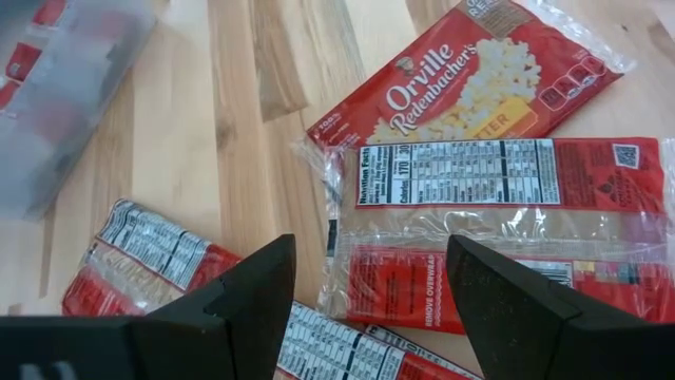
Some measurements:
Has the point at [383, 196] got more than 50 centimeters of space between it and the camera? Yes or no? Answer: No
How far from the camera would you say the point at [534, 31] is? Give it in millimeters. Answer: I'd estimate 208 millimeters.
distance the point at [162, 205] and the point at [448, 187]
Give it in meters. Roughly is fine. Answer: About 0.22 meters, straight-line.
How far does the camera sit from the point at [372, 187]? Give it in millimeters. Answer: Close to 204 millimeters.
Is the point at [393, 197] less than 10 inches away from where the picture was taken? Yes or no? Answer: Yes
